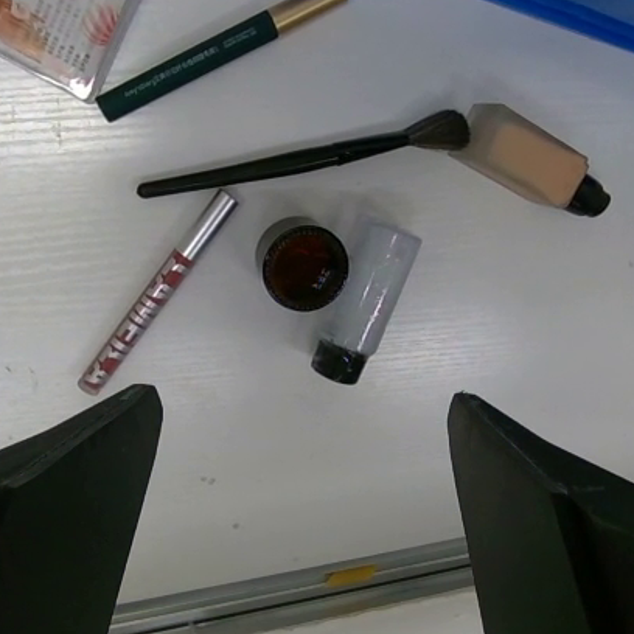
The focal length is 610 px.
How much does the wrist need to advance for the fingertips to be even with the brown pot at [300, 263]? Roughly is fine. 15 cm
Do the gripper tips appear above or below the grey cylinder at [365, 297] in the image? below
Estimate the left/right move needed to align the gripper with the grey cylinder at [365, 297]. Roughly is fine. 3 cm right
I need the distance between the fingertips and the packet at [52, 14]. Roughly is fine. 23 cm
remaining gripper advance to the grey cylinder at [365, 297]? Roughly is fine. 14 cm
